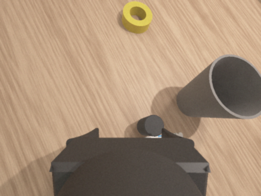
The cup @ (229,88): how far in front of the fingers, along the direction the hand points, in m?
0.050 m.
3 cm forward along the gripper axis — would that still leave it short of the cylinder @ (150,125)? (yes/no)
No.
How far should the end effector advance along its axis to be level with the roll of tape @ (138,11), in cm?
13.2 cm.
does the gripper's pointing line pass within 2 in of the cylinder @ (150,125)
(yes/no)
Yes.
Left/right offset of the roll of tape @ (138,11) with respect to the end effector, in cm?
Right: 1.6 cm.
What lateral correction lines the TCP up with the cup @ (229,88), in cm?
Right: 14.8 cm.
